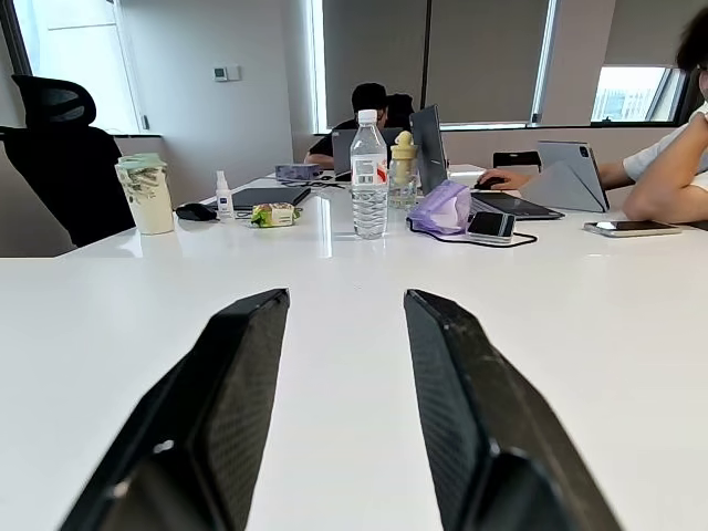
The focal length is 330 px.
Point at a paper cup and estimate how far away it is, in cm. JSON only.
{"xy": [146, 193], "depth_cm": 62.4}
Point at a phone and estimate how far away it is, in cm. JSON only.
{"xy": [622, 228], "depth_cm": 60.6}
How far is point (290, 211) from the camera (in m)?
0.73
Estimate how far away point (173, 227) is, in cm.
71.8
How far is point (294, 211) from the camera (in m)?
0.77
